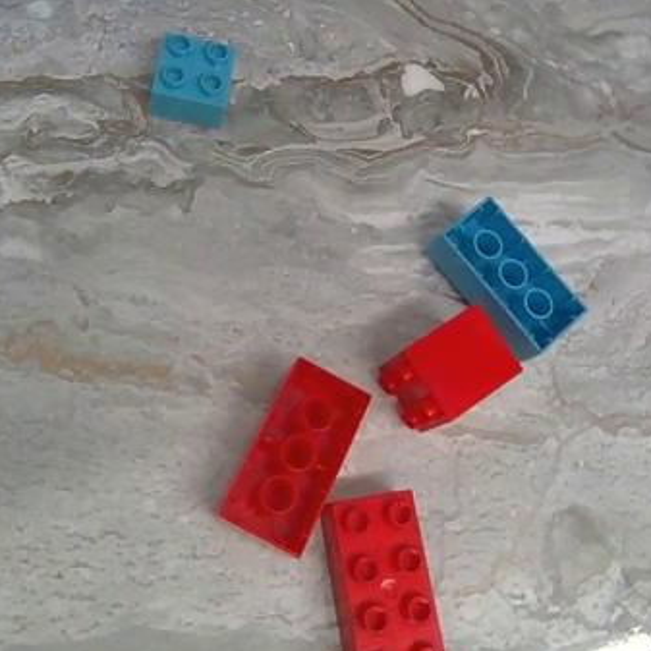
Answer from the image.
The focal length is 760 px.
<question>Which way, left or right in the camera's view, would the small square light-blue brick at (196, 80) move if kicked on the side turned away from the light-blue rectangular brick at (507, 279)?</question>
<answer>right</answer>
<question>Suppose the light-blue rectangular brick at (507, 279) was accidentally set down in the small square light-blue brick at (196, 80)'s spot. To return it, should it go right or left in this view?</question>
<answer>right</answer>
